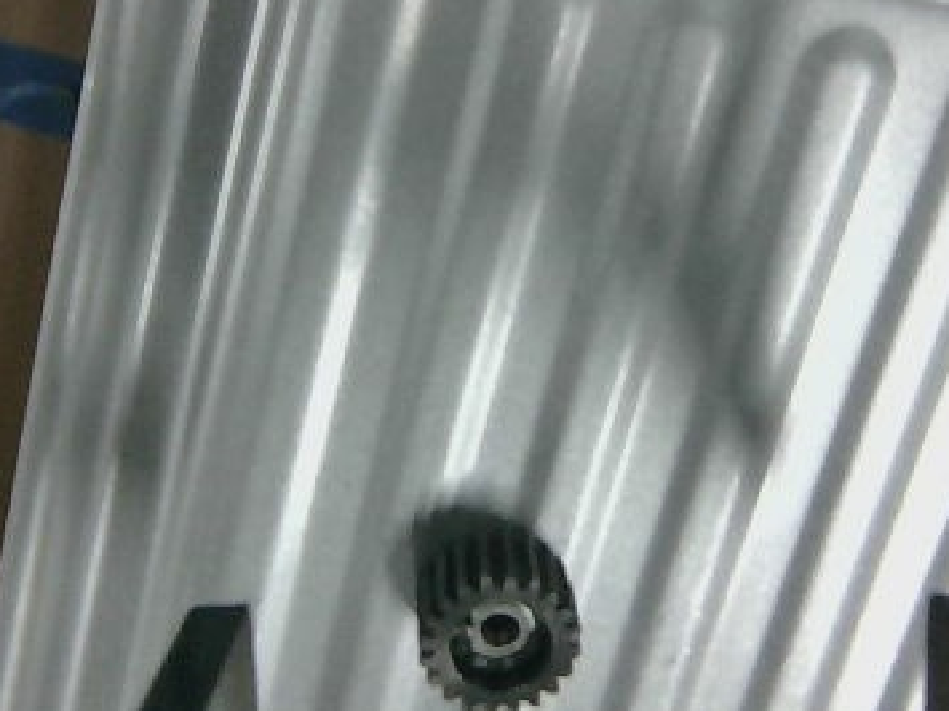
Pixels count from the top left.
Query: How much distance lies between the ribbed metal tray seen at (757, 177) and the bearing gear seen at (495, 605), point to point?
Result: 2.6 in.
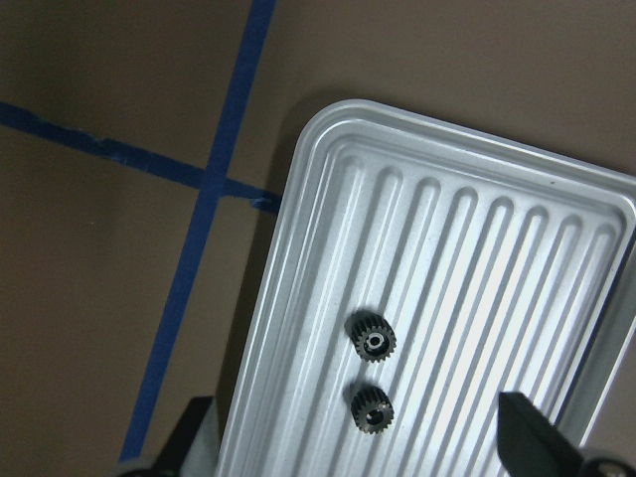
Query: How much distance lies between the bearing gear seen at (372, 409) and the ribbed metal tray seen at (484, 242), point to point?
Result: 4.1 in.
